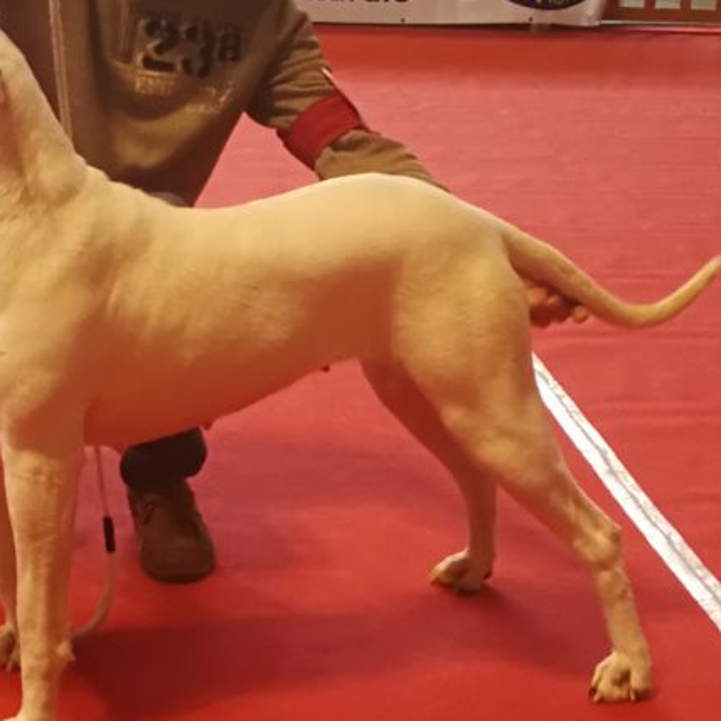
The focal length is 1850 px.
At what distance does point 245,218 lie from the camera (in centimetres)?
235

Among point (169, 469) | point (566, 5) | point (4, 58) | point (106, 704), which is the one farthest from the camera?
point (566, 5)

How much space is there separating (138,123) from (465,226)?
0.65m

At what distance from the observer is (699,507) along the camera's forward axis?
10.7 feet

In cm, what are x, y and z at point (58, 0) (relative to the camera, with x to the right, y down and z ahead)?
(-44, -52, 264)

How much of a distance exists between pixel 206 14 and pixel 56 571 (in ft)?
3.10

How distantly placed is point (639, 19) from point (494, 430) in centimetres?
693

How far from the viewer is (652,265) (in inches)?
186

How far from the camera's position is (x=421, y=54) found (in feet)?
25.9

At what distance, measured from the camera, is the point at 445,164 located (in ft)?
19.2

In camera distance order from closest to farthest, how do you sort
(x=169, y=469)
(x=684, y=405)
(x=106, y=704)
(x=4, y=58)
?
1. (x=4, y=58)
2. (x=106, y=704)
3. (x=169, y=469)
4. (x=684, y=405)

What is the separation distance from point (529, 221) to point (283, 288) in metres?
2.91

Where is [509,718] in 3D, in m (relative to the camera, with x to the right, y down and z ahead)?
(0.20, 0.48, 2.51)

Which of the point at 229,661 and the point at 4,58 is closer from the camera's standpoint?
the point at 4,58

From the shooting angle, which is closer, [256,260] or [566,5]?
[256,260]

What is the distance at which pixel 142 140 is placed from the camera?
2.77 metres

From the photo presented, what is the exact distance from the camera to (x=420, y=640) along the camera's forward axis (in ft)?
8.95

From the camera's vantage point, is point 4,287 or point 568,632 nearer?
point 4,287

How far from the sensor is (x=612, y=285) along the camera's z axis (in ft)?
14.9

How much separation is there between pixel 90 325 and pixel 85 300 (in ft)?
0.10

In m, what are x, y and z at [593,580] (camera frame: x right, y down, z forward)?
(0.31, 0.29, 2.52)

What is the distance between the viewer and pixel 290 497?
128 inches

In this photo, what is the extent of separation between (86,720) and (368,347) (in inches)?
24.3
